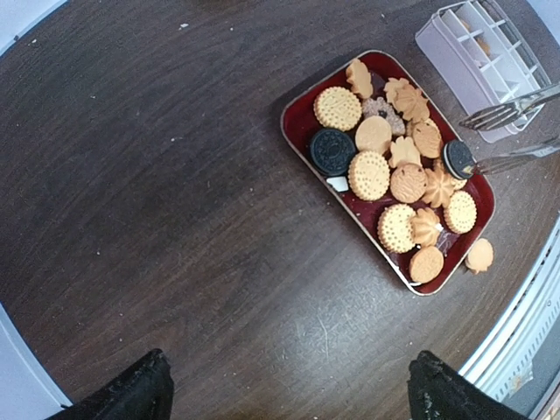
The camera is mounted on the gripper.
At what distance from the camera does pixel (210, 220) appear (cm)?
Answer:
approximately 26.1 cm
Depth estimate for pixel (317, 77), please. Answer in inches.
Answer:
approximately 11.4 in
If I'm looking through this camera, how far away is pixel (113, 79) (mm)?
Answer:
approximately 254 mm
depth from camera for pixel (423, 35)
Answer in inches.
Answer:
approximately 11.8 in
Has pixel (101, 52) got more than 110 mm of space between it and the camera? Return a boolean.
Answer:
true
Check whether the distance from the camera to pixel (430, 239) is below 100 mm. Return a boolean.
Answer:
false
